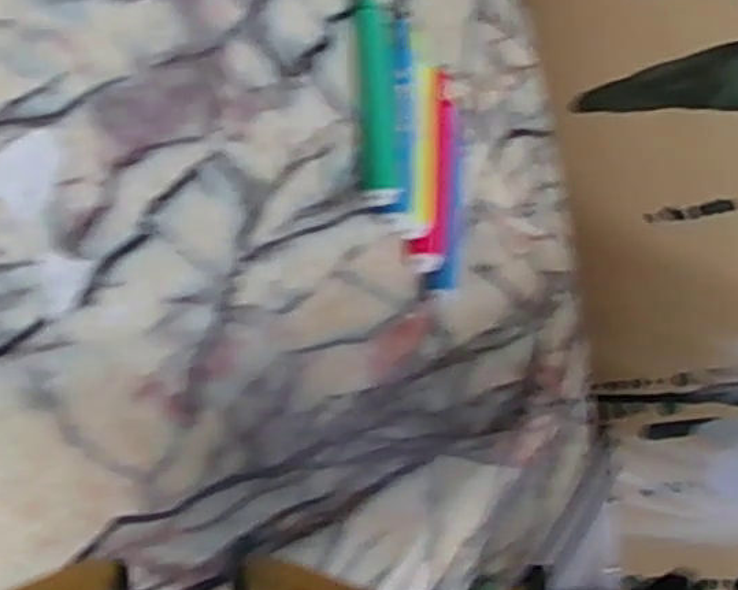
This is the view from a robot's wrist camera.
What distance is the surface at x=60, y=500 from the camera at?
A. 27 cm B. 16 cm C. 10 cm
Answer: A.
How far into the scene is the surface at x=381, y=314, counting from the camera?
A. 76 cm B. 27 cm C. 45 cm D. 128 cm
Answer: C.
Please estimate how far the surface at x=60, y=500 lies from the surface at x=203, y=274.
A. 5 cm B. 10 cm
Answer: B.
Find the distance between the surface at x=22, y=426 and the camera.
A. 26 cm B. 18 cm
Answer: A.
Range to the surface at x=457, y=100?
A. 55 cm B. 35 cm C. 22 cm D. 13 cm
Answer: A.
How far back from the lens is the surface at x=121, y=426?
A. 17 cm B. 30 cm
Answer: B.
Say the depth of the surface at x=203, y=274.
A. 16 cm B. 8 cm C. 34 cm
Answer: C.
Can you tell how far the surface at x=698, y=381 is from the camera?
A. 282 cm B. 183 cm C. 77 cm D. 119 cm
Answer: C.
